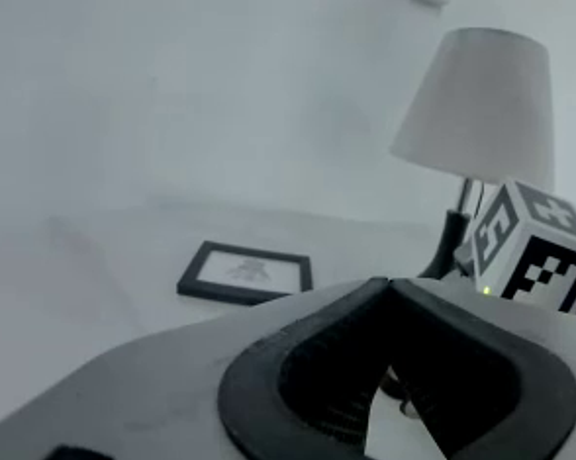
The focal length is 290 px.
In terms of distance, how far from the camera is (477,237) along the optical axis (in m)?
0.205

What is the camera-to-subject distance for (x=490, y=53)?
216 mm

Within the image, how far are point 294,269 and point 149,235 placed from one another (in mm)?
220

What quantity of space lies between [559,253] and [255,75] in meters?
0.564

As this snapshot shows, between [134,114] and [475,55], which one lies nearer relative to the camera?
[475,55]

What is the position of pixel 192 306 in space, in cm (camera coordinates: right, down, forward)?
(-10.4, 8.5, 34.7)

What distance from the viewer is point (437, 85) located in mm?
266

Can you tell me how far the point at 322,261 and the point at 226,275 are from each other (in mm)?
157

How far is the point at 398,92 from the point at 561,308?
21.71 inches

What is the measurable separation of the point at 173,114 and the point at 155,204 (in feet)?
0.611

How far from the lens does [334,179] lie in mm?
627

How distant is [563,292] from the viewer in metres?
0.140

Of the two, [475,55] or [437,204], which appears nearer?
[475,55]

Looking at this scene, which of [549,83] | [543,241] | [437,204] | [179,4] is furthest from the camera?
[437,204]

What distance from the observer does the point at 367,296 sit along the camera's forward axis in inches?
3.88

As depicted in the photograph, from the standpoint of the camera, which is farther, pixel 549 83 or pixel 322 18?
pixel 322 18

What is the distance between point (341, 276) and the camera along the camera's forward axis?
0.446 metres

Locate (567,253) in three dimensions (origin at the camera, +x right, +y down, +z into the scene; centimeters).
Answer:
(16.0, 2.7, 13.1)

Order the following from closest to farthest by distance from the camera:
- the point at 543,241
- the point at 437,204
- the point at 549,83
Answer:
the point at 543,241 < the point at 549,83 < the point at 437,204

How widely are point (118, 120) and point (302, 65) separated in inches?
15.16

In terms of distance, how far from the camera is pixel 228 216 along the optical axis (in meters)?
0.582

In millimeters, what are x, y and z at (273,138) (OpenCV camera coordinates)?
(-35, -181, 587)

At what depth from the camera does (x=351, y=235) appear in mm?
587
